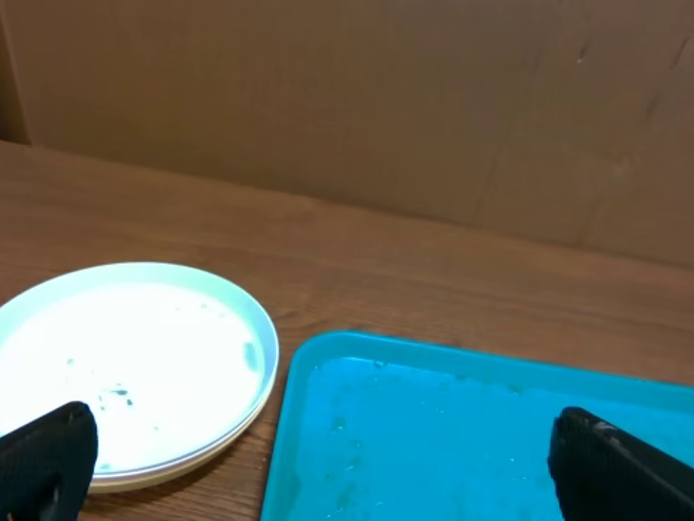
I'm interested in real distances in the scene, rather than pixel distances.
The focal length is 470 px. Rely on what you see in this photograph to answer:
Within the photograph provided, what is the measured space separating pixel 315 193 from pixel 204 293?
0.910ft

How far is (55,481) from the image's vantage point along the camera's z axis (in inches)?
3.11

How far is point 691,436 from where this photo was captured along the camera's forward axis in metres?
0.349

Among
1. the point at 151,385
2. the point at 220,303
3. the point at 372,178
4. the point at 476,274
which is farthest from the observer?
the point at 372,178

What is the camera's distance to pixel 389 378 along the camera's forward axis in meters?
0.343

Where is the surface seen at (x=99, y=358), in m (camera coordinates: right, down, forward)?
(-0.163, 0.064, 0.299)

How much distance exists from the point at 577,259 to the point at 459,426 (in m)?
0.358

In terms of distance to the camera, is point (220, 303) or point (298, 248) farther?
point (298, 248)

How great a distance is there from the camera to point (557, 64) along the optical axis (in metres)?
0.512

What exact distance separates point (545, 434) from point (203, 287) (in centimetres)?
27.1

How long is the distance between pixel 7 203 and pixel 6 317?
0.239 m

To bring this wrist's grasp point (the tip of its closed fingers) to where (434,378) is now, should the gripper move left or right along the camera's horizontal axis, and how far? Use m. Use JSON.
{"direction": "right", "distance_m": 0.070}

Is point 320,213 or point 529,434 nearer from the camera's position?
point 529,434

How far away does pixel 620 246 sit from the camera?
63.1 centimetres

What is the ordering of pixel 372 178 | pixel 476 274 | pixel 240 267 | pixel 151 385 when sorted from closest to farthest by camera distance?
pixel 151 385 → pixel 240 267 → pixel 476 274 → pixel 372 178

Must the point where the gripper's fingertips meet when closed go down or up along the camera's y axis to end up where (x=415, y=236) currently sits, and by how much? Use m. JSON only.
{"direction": "up", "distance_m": 0.062}

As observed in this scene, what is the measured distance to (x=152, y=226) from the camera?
0.477 metres

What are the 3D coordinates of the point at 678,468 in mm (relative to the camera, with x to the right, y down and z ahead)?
(49, 30, 71)

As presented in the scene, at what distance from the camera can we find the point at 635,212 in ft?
1.983

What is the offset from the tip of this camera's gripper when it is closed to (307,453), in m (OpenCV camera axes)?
(-0.018, 0.080, 0.180)

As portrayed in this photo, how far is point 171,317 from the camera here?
346 mm

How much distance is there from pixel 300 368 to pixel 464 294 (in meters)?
0.211

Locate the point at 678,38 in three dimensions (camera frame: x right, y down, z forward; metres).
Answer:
(0.340, -0.228, 0.495)

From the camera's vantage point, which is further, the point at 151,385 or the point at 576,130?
the point at 576,130

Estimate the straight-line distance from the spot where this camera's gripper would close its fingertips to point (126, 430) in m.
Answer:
0.209

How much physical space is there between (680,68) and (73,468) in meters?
0.635

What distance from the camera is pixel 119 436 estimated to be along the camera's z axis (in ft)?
0.829
